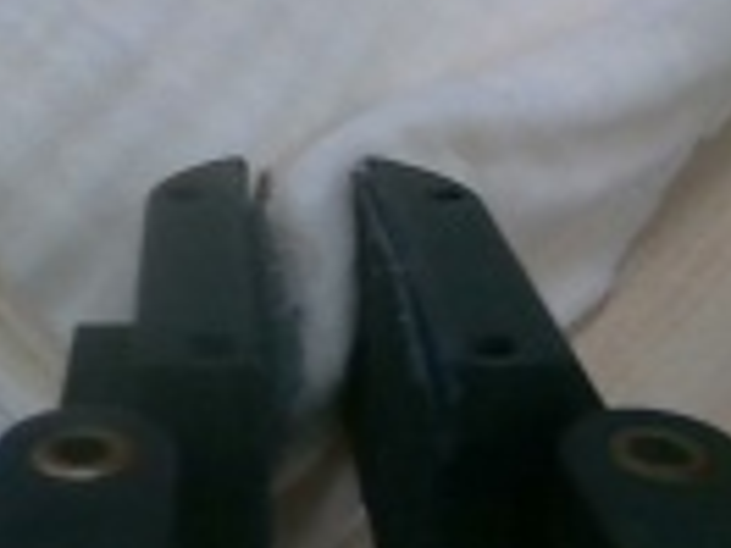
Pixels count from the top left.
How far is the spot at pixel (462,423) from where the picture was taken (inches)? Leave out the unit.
3.0

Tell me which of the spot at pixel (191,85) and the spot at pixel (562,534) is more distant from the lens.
spot at pixel (191,85)

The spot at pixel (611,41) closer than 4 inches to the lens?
No.

